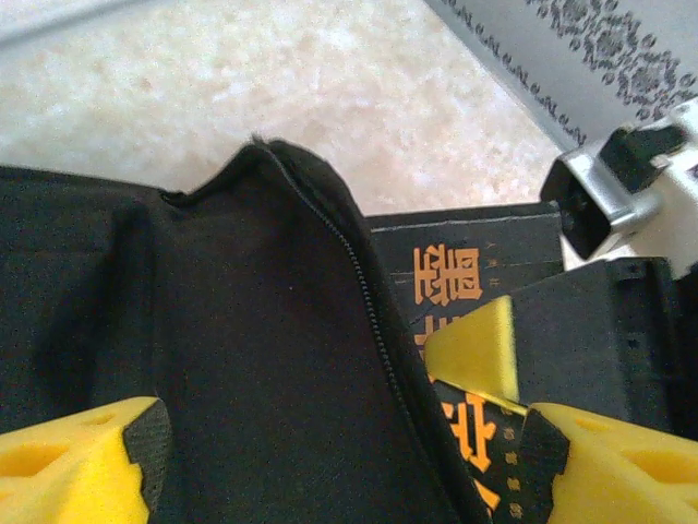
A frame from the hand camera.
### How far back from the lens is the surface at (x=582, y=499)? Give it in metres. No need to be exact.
0.07 metres

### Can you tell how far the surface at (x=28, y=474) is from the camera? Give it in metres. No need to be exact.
0.07 metres

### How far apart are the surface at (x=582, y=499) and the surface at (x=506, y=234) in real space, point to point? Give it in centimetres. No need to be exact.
12 centimetres

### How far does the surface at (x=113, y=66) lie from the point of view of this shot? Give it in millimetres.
430 millimetres

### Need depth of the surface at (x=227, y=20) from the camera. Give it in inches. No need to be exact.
19 inches

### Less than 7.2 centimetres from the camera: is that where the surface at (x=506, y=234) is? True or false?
false

